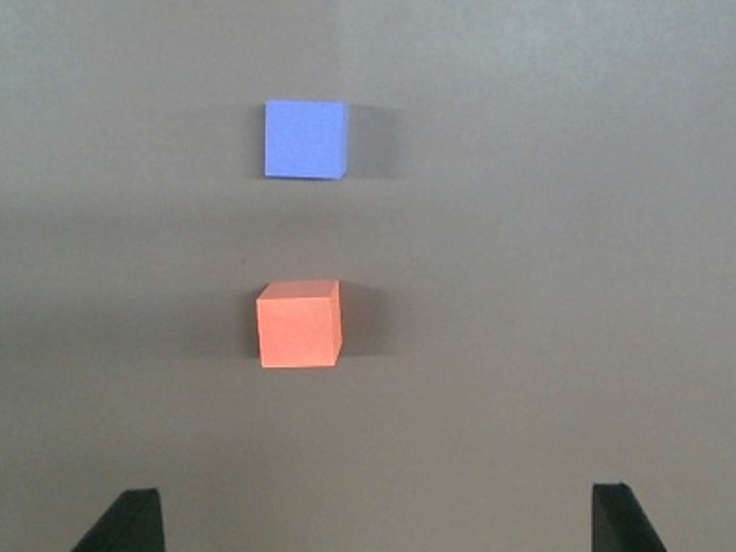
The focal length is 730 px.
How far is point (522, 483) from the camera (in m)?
0.703
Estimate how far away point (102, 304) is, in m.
0.669
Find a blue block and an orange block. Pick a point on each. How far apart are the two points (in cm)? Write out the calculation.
Blue block: pixel (305, 130), depth ≈ 57.6 cm
Orange block: pixel (298, 309), depth ≈ 60.7 cm
Offset across the image ≈ 14.5 cm
Depth offset = 60.7 − 57.6 = 3.1 cm
Distance = √(offset across the image² + depth offset²) = √(14.5² + 3.1²) = 14.8 cm
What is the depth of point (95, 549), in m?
0.123
